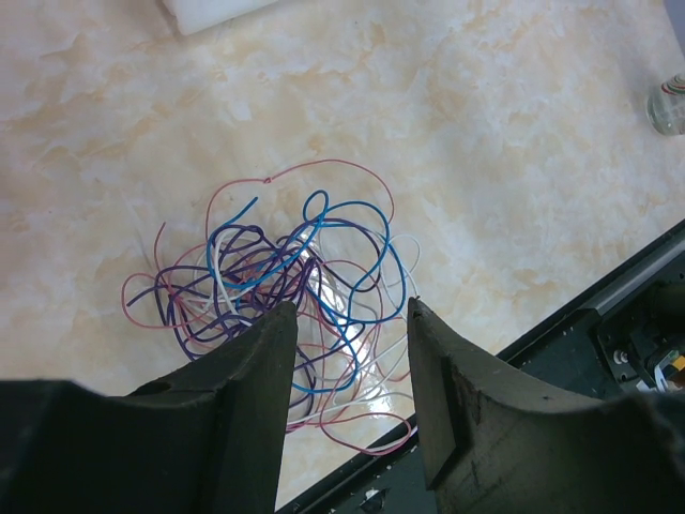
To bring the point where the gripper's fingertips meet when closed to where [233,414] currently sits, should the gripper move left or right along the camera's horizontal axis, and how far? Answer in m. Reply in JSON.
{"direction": "left", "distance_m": 0.021}

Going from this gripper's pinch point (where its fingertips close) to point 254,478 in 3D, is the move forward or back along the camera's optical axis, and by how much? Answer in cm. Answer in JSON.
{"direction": "back", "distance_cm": 6.1}

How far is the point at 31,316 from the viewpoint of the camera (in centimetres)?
22.1

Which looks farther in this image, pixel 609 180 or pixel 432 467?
pixel 609 180

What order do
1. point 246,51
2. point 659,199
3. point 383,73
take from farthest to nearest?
point 659,199 > point 383,73 > point 246,51

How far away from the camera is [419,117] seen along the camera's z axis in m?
0.339

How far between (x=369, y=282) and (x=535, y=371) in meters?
0.173

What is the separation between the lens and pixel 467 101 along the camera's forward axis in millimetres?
362

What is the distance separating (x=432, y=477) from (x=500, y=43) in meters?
0.401

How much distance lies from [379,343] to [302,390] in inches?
2.55

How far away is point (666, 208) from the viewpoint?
0.461 m

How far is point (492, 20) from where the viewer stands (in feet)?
1.268

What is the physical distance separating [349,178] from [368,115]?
0.179 ft

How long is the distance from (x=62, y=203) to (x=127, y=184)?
35 mm

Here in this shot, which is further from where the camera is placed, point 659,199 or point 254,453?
point 659,199

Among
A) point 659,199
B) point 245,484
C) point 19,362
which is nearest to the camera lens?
point 245,484

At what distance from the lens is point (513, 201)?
36.9 cm

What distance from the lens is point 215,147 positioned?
0.888ft

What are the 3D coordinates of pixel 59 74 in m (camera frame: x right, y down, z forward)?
(-0.167, -0.106, 0.239)

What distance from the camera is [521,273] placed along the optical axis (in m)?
0.363

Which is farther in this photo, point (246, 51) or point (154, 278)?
point (246, 51)

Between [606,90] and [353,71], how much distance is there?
30.2cm

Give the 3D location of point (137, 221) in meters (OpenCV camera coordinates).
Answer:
(-0.125, -0.022, 0.247)

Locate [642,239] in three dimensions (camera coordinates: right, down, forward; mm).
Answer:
(312, -19, 438)

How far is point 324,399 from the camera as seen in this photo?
0.917ft

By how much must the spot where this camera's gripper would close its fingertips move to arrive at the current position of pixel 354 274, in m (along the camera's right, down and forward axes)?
(0.004, -0.007, 0.150)

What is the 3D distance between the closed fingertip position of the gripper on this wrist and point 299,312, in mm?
130
